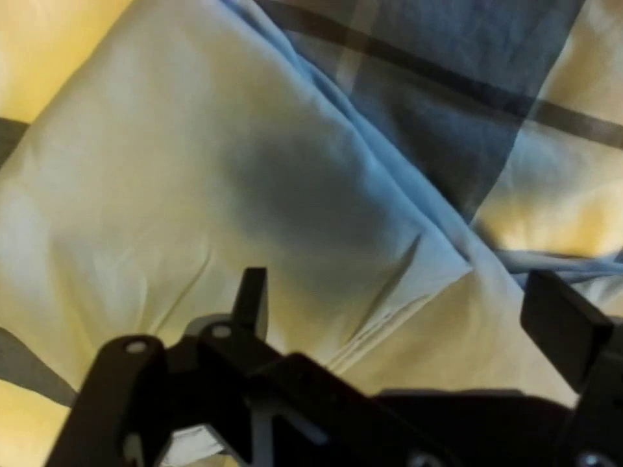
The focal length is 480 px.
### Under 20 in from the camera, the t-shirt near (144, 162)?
Yes.

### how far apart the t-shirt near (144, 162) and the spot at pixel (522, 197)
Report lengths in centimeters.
Just about 16.8 cm.

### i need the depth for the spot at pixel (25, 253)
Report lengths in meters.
Depth: 0.215 m.

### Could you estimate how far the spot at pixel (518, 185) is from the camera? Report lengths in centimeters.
It's about 21.5 cm away.

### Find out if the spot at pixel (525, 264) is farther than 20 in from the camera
No.

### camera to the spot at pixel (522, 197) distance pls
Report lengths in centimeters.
The spot at pixel (522, 197) sits about 21.7 cm away.

